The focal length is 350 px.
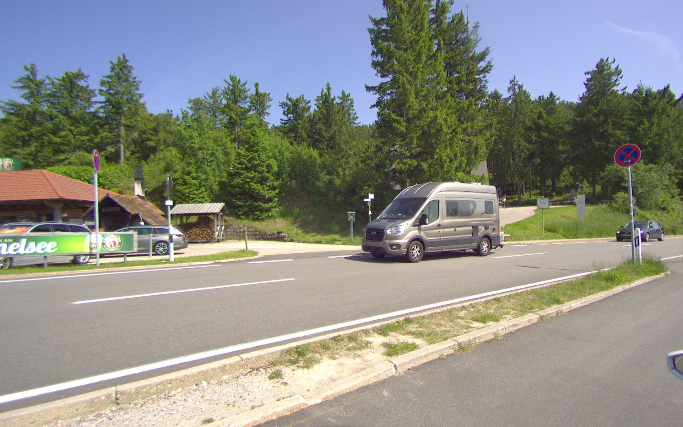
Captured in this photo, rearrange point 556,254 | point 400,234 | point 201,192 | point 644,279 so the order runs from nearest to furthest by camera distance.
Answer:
1. point 644,279
2. point 400,234
3. point 556,254
4. point 201,192

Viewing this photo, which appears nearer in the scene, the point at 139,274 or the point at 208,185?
the point at 139,274

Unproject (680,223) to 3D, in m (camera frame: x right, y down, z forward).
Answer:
(40.05, 0.84, 41.74)

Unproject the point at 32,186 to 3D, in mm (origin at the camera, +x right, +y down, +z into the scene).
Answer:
(-21720, -1947, 24421)

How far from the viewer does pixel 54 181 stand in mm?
25995

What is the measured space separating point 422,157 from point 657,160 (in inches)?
1734

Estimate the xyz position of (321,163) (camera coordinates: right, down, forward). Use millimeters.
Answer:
(-2130, -4686, 32582)

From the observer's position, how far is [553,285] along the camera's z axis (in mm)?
6766

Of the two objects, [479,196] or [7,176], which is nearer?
[479,196]

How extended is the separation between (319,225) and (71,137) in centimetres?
4686

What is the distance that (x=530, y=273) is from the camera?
8.77m

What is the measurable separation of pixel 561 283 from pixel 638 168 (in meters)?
47.9

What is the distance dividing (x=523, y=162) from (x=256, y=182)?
51.9m

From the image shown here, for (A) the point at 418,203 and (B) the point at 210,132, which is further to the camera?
(B) the point at 210,132

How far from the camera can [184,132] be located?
1209 inches

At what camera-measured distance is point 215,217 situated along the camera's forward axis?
2718 centimetres

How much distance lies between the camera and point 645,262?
355 inches

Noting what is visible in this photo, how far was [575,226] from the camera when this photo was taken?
29831 millimetres

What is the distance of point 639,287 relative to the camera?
718 centimetres

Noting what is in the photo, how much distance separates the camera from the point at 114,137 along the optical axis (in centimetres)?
5651

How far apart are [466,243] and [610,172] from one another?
42.8 m

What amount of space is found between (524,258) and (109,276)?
11862 millimetres

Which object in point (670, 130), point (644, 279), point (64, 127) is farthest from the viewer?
point (64, 127)
